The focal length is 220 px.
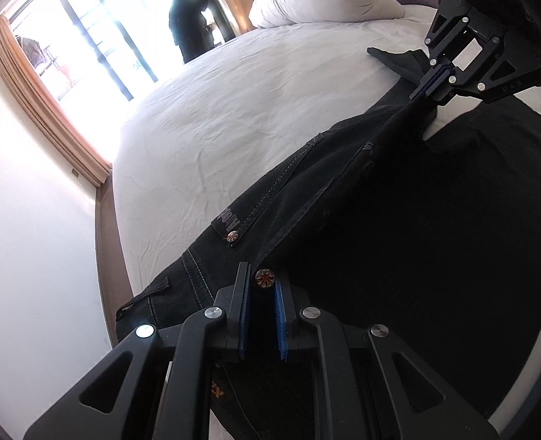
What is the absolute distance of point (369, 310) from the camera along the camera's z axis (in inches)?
5.26

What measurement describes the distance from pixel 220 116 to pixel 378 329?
0.388 m

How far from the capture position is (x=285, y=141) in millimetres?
260

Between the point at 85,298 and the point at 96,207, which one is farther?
the point at 96,207

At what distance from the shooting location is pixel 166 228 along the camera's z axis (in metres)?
0.243

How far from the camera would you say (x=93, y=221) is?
1405mm

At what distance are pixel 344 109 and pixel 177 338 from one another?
0.307 meters

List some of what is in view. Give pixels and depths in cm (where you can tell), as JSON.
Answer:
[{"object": "white bed", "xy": [231, 117], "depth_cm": 34.4}, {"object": "white pillow", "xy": [322, 5]}, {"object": "dark garment", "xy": [188, 29], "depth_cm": 153.3}]

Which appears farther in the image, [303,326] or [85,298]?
[85,298]

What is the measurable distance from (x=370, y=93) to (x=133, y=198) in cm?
40.3

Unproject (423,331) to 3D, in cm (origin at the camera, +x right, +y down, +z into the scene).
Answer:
(10.6, 7.8, 11.3)

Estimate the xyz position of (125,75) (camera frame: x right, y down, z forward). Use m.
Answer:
(-1.646, -1.641, 1.729)

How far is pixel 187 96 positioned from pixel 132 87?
228.8 cm

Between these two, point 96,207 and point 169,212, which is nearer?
point 169,212

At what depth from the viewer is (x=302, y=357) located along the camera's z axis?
0.214ft

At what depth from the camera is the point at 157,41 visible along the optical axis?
165.1 centimetres

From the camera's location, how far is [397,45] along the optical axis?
1.249 feet

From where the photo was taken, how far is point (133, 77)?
71.46 inches
